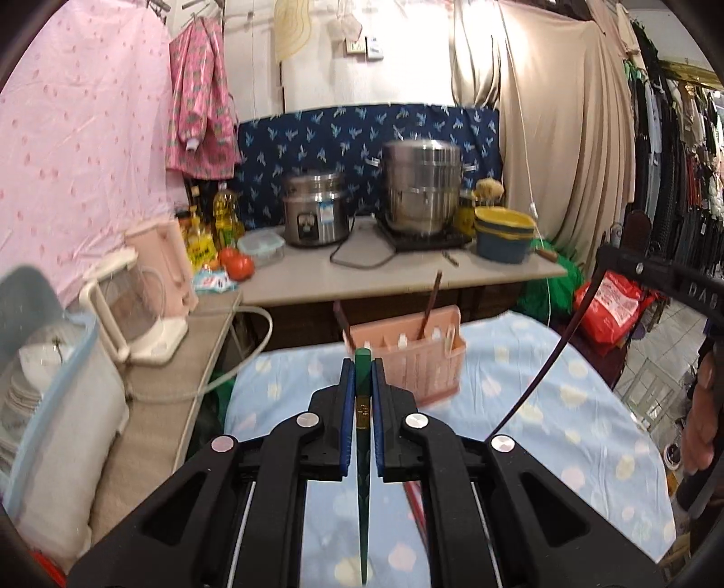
Camera-wise, the spot at pixel (559, 211) or the spot at pixel (316, 201), which is closer? Reply in plain English.
Answer: When the spot at pixel (559, 211) and the spot at pixel (316, 201) are compared by distance to the camera, the closer is the spot at pixel (316, 201).
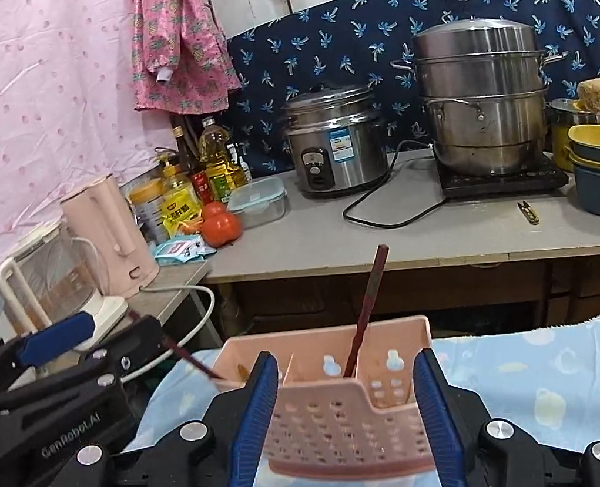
Camera-wise, the spot at pixel (570, 315) or the spot at pixel (100, 423), which is closer? Reply in plain English.
Answer: When the spot at pixel (570, 315) and the spot at pixel (100, 423) are compared by distance to the camera, the closer is the spot at pixel (100, 423).
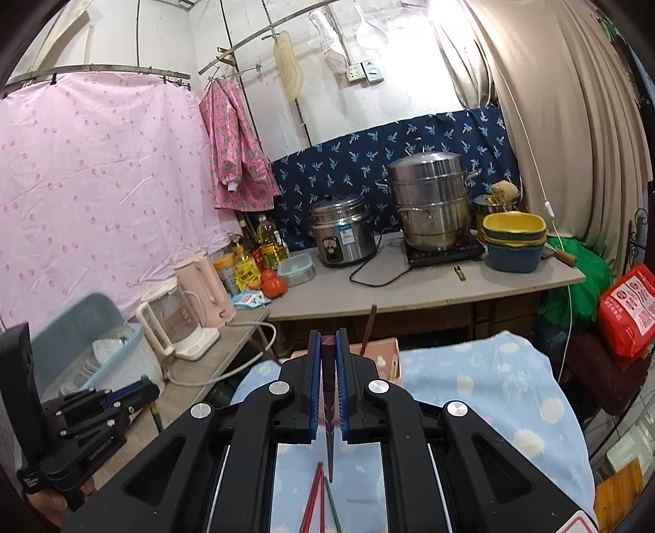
Camera-wise, the spot at pixel (469, 259) or the spot at pixel (292, 261), which is closer? Reply in plain English.
Answer: When the spot at pixel (469, 259) and the spot at pixel (292, 261) are compared by distance to the camera, the closer is the spot at pixel (469, 259).
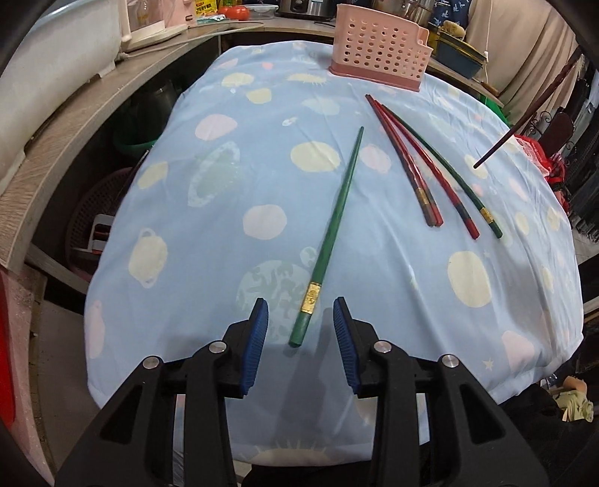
Camera-wise, the spot at pixel (473, 256) or the spot at pixel (326, 344), which is closer? Reply in plain English.
Answer: When the spot at pixel (473, 256) and the spot at pixel (326, 344) are compared by distance to the camera, the closer is the spot at pixel (326, 344).
